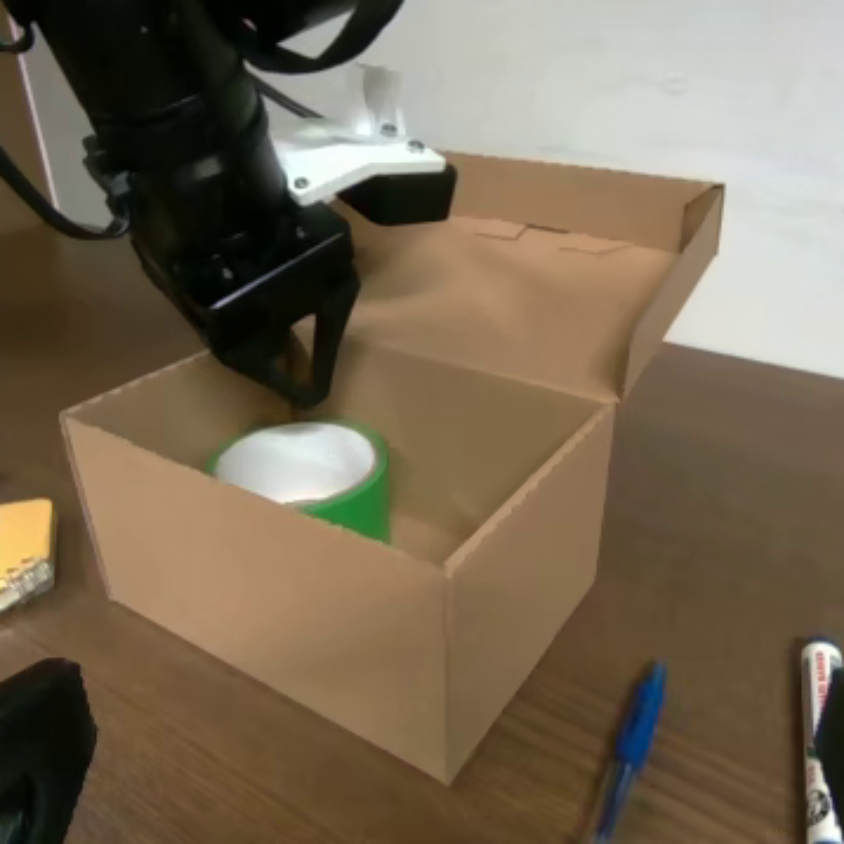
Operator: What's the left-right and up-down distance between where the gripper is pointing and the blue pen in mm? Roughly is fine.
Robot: 66 right; 159 down
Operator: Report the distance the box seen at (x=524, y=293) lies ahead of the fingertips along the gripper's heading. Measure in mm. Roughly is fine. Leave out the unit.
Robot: 323
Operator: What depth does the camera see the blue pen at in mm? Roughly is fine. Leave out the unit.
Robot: 288
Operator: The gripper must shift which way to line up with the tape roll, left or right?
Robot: left
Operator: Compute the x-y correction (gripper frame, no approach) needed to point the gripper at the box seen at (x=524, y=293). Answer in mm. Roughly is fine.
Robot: 33 right; 37 down
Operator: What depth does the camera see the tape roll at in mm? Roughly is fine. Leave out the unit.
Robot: 373
